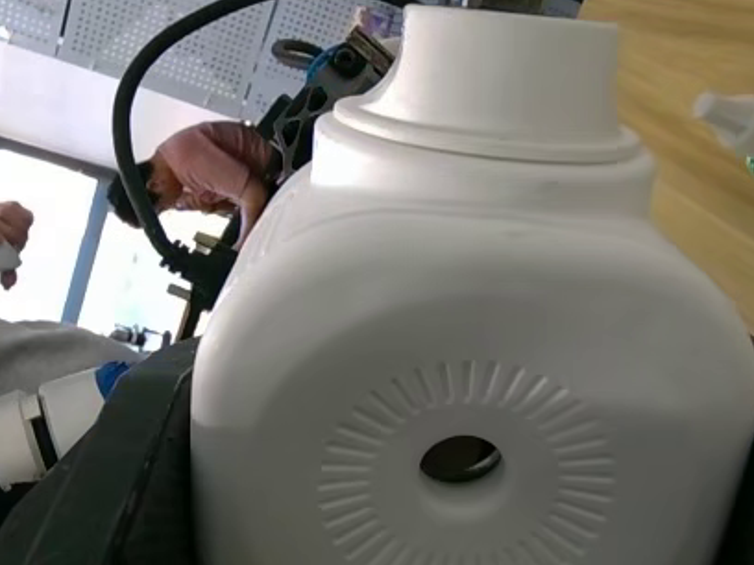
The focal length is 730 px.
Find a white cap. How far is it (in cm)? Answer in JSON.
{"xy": [753, 124], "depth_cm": 31.5}
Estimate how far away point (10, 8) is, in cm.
130.1
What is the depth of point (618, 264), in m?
0.064
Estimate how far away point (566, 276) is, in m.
0.064
